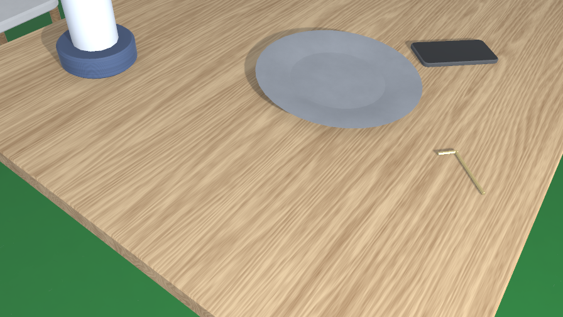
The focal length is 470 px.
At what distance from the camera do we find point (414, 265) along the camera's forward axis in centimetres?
51.8

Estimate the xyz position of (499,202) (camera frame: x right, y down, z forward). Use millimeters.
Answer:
(272, 55, 592)

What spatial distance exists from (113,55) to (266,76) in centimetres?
22.9

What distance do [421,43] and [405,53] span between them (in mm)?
38

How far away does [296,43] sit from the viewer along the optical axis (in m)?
0.802

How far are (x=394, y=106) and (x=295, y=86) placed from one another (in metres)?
0.152

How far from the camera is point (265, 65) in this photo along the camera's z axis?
2.454 feet

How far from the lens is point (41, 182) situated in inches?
22.27

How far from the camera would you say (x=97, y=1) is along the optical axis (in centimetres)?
65.9

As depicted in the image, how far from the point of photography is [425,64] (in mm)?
795

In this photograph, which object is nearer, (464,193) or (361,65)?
(464,193)

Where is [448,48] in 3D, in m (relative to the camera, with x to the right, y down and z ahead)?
(0.293, -0.193, 0.832)

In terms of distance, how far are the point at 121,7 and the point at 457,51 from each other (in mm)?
609

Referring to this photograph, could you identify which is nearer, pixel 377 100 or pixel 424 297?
pixel 424 297

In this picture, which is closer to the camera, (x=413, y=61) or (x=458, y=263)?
(x=458, y=263)

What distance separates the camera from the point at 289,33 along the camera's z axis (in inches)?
33.34

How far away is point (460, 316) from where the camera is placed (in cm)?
47.9
